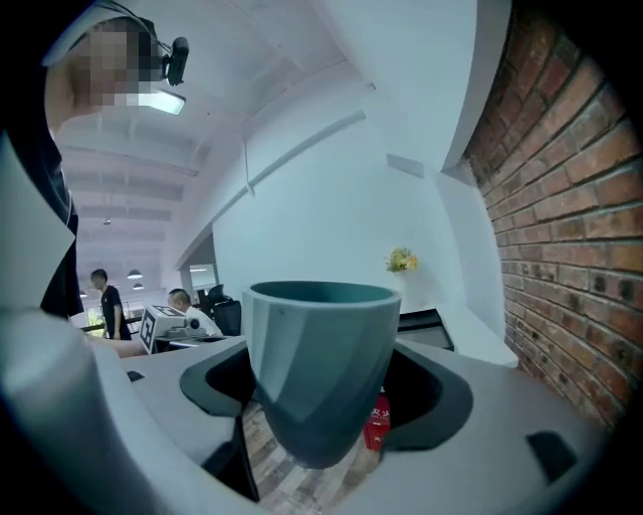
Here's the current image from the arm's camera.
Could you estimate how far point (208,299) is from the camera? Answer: 52.4 in.
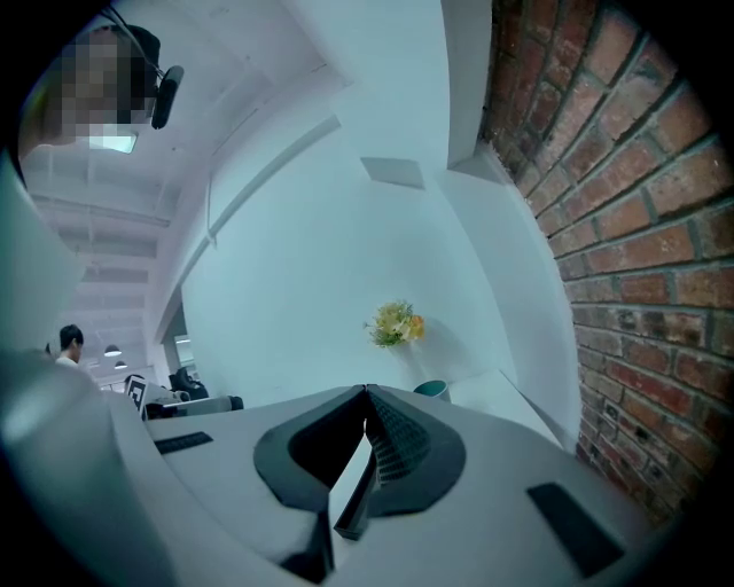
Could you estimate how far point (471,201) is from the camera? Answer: 15.1 in.
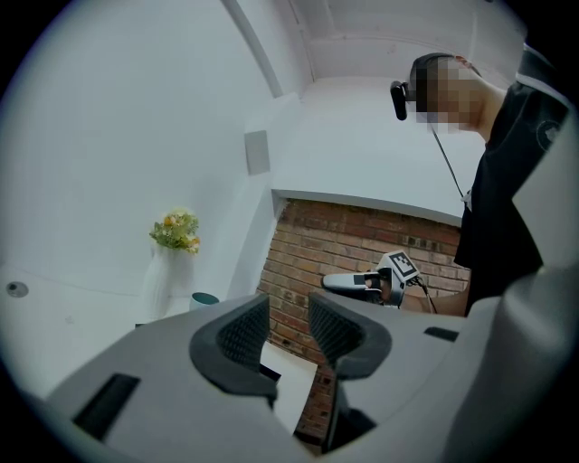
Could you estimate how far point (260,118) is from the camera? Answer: 24.1 in.
